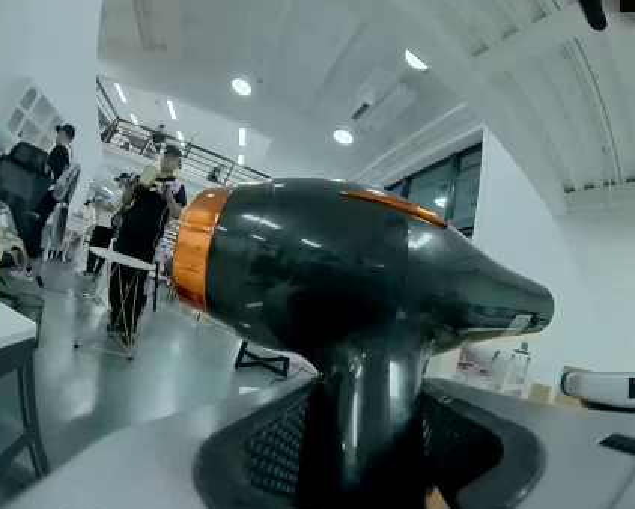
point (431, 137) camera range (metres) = 4.34
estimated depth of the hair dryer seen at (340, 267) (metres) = 0.08
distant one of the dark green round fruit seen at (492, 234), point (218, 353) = dark green round fruit not visible
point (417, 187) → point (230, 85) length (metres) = 5.68
